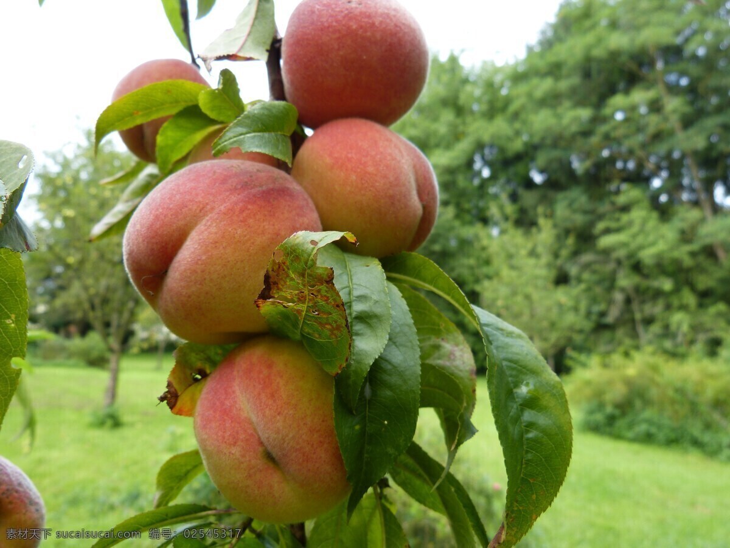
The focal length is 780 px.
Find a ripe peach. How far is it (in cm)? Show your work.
Position in the image: (212, 245)
Endpoints: (161, 318), (269, 167)
Size in pixels = √((269 − 161)² + (318 − 167)²) = 186 px
Actual size ≈ 7.5 cm
Distance from the camera = focal length × actual size ÷ size in pixels = 780 × 7.5 ÷ 186 = 31.5 cm
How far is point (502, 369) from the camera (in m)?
0.313
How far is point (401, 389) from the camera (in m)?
0.302
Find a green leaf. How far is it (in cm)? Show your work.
Position in the image: (382, 406)
Endpoints: (350, 513), (404, 301)
Size in pixels = √((404 − 350)² + (513 − 301)²) = 219 px
Actual size ≈ 8.4 cm
Distance from the camera = focal length × actual size ÷ size in pixels = 780 × 8.4 ÷ 219 = 29.9 cm
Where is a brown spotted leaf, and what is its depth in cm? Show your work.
Position in the image: (307, 299)
Endpoints: (289, 237), (328, 372)
Size in pixels = √((328 − 289)² + (372 − 237)²) = 141 px
Actual size ≈ 5.1 cm
Distance from the camera = focal length × actual size ÷ size in pixels = 780 × 5.1 ÷ 141 = 28.2 cm
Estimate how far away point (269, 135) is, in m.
0.330
